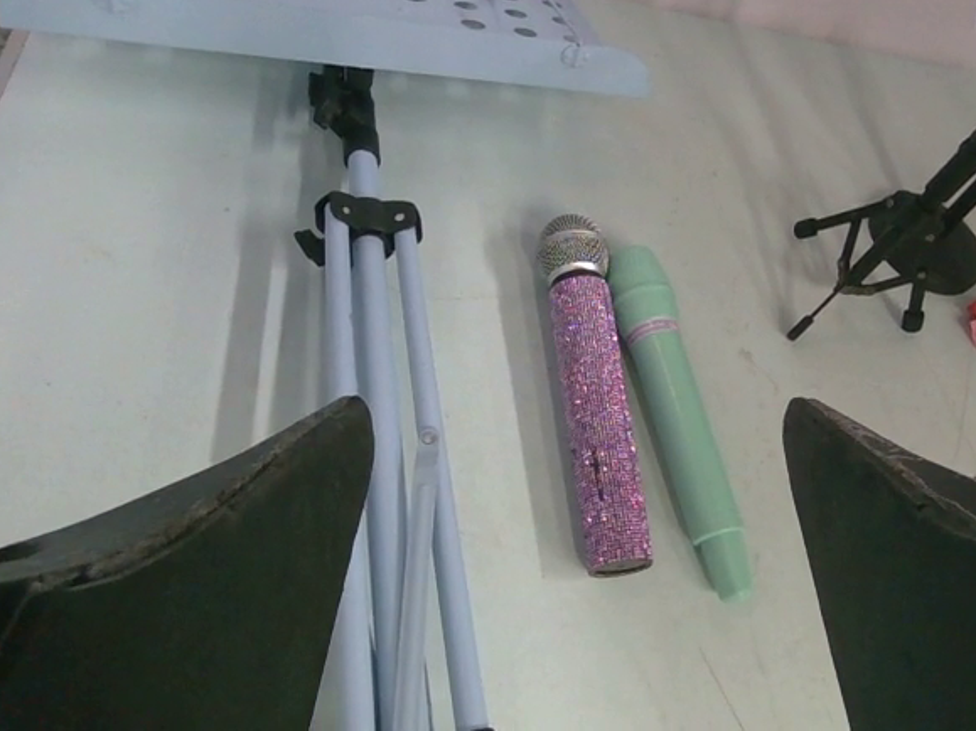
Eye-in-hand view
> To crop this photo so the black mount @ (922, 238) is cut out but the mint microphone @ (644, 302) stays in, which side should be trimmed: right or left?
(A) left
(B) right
(B) right
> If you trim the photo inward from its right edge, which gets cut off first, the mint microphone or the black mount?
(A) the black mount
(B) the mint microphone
(A) the black mount
